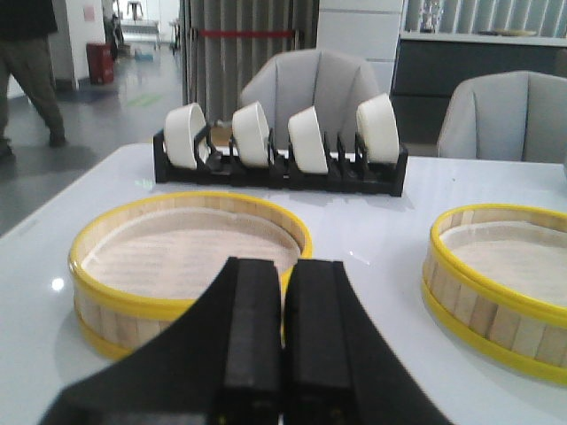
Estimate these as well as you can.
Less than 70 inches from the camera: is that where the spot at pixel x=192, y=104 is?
Yes
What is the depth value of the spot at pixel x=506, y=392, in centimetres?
It's roughly 34.0 centimetres from the lens.
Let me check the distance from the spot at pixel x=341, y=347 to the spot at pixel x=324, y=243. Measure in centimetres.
It's about 47.5 centimetres.
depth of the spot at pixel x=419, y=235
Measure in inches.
Roughly 22.9 inches from the viewpoint.
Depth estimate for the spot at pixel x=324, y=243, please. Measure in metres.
Maybe 0.553 metres.
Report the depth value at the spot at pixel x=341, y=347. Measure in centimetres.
Around 8.1 centimetres.
